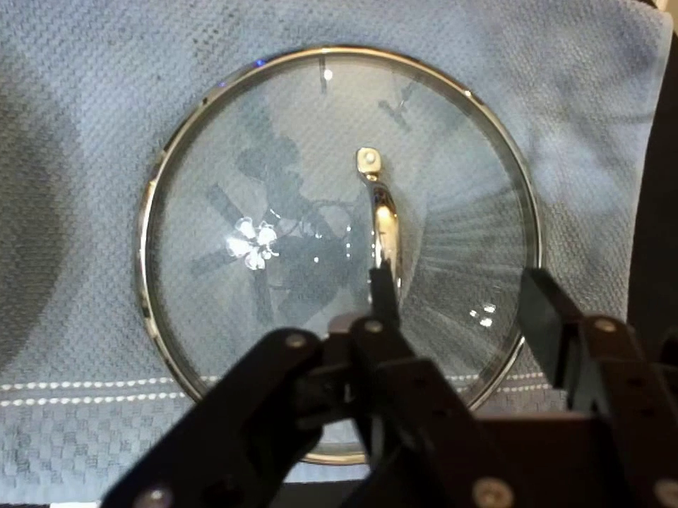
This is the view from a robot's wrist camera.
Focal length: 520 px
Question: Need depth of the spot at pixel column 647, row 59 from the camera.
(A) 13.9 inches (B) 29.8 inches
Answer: (A)

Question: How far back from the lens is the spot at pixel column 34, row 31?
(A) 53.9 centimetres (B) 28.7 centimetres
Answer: (B)

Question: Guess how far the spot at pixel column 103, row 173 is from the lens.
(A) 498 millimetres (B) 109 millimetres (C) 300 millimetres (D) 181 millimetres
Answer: (C)

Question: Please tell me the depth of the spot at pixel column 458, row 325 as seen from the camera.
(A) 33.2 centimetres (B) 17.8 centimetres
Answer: (A)

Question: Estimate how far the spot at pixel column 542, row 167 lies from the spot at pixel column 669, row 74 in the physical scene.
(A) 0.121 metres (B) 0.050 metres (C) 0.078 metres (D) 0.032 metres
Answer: (A)

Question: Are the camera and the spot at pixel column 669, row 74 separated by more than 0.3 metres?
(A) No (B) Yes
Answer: (B)

